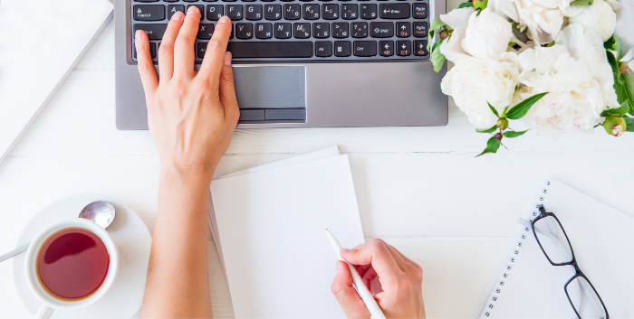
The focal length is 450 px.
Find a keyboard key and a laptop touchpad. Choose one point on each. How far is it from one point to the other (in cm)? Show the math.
Keyboard key: pixel (271, 49), depth ≈ 43.5 cm
Laptop touchpad: pixel (271, 94), depth ≈ 44.4 cm
Difference in the image plane ≈ 4.2 cm
Depth difference = 44.4 - 43.5 = 0.9 cm
Total distance = √(difference in the image plane² + depth difference²) = √(4.2² + 0.9²) = 4.3 cm
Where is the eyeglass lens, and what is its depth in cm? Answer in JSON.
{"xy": [552, 239], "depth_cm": 47.5}
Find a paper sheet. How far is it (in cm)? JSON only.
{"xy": [261, 168], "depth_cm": 47.3}
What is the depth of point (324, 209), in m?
0.470
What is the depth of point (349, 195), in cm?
47.2
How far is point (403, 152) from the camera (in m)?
0.483
